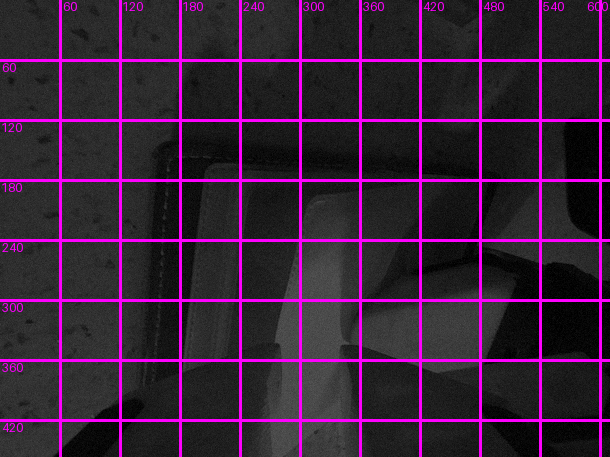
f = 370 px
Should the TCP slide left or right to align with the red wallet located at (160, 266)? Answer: Left.
